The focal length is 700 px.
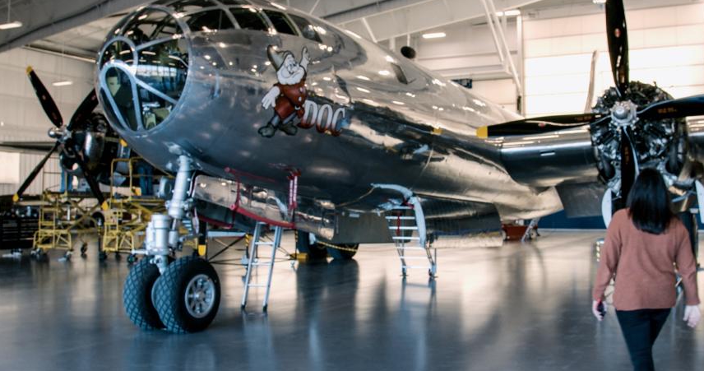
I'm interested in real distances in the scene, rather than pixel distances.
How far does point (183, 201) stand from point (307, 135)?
159 centimetres

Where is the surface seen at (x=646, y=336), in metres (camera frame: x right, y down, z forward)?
(1.79, 0.92, 4.15)

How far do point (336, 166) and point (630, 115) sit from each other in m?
3.95

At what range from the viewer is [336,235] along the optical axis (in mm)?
10194

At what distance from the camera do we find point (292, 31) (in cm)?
837

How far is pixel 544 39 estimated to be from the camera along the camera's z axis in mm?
34263

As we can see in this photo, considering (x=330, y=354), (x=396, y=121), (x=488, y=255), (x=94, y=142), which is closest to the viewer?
(x=330, y=354)

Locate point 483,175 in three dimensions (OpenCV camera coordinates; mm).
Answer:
(2213, -166, 11656)

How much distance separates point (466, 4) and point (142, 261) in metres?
26.0

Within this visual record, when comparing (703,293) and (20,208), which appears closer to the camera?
(703,293)

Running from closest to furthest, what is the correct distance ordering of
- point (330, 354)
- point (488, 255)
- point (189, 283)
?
point (330, 354) → point (189, 283) → point (488, 255)

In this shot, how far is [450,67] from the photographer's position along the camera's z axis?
122ft

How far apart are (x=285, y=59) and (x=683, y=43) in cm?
2879

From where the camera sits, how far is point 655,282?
4122mm

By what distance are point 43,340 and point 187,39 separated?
3637 millimetres

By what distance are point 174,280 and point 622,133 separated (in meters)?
5.99

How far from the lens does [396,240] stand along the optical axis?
37.3 feet

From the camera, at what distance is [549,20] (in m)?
34.1

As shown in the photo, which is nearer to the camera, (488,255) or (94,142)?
(94,142)

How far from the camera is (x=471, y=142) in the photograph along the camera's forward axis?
11.1m

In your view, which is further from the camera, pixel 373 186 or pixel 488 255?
pixel 488 255

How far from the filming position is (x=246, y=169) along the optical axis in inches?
331

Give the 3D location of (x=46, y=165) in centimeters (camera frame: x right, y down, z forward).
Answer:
(-1667, -110, 3951)
